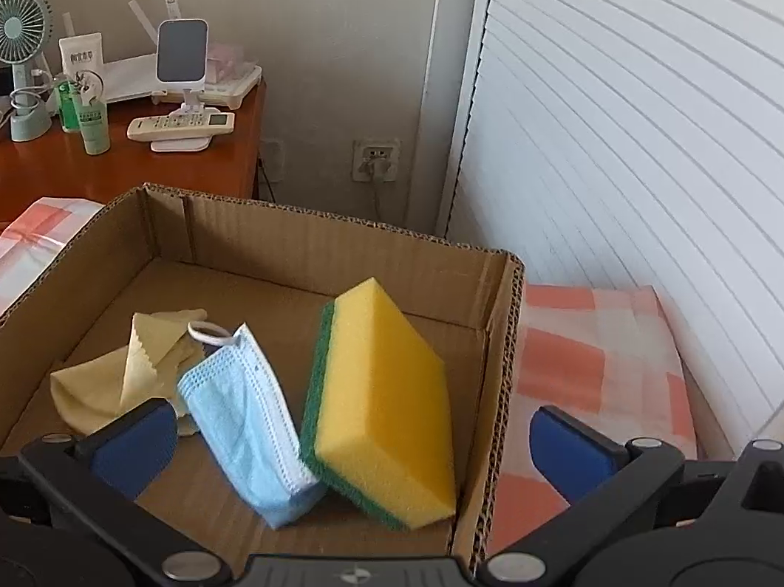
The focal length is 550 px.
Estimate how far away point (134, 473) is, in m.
0.107
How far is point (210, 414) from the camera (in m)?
0.250
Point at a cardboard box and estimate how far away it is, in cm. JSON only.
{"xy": [264, 268], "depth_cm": 36.1}
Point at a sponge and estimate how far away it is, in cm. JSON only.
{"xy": [375, 435], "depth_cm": 19.3}
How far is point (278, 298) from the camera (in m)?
0.360
